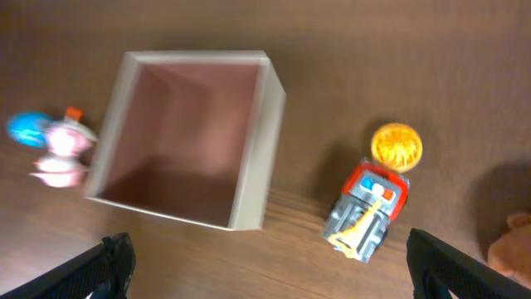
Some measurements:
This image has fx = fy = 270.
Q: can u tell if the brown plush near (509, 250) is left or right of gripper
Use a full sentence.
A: Relative to the gripper, the brown plush near (509, 250) is on the right.
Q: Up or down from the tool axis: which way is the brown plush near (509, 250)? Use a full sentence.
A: For pointing at the brown plush near (509, 250), the required vertical shift in the end effector's frame is down.
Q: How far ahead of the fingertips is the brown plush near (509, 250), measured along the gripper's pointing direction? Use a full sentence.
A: The forward offset of the brown plush near (509, 250) from the gripper's fingertips along the tool axis is 11.6 centimetres.
